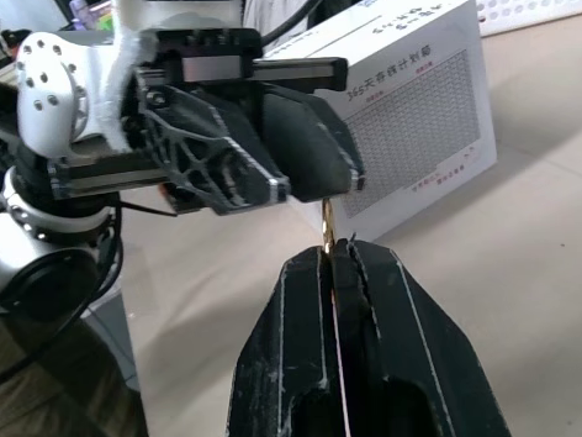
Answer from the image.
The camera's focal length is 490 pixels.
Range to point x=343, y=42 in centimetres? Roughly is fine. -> About 35cm.
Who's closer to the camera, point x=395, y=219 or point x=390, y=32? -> Point x=390, y=32.
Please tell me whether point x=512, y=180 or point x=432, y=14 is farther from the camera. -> Point x=512, y=180.
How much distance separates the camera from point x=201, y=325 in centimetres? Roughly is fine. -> About 41cm.
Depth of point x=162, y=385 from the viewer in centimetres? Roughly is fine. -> About 37cm.
